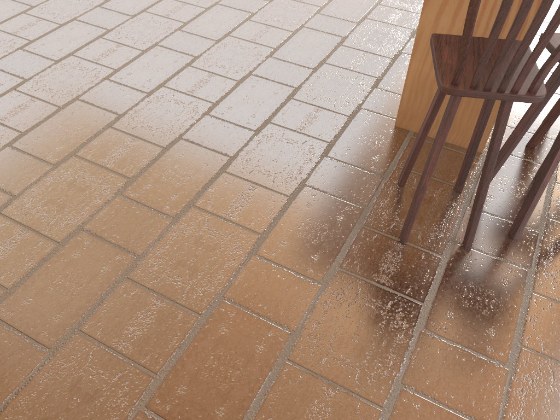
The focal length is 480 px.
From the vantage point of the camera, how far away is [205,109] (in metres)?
3.09

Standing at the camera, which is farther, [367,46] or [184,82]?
[367,46]

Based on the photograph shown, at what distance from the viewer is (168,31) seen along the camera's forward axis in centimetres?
379

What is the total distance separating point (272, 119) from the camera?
303cm

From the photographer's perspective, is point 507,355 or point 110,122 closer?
point 507,355

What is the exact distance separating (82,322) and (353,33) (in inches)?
116

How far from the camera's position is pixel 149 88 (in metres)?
3.24

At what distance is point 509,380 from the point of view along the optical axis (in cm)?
189

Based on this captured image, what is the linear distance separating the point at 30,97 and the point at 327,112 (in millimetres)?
1925

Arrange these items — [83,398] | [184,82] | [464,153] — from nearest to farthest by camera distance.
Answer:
[83,398], [464,153], [184,82]

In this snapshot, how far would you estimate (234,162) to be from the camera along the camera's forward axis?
2.75 m

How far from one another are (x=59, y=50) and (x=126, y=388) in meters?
2.73

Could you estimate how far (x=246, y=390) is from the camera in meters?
1.85

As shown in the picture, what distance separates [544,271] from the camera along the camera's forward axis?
89.0 inches

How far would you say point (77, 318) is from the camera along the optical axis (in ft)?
6.71

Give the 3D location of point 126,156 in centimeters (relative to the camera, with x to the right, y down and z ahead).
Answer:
(-88, -31, 276)

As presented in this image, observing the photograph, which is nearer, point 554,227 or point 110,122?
point 554,227

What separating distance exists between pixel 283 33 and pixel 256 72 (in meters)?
0.60

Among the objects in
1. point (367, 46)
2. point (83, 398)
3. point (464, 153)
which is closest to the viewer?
point (83, 398)

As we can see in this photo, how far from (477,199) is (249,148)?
1291 mm

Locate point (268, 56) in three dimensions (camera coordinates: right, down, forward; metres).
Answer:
(-0.09, -1.13, 3.56)

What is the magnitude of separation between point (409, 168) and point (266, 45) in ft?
5.66

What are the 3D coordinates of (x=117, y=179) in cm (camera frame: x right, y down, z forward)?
(-88, -16, 263)
